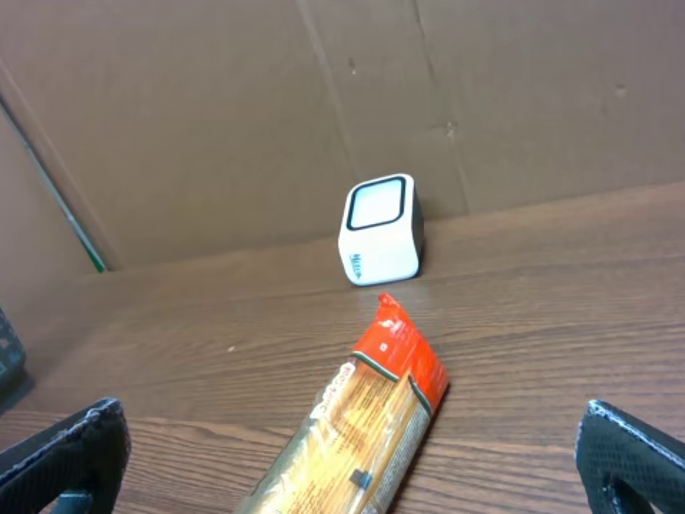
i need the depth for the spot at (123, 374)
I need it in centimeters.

56.7

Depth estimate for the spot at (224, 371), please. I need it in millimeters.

492

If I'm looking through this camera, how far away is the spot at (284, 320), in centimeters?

54.7

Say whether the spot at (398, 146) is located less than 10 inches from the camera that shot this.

no

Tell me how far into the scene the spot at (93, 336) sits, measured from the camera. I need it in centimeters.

71.1

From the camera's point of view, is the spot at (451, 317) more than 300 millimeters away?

yes

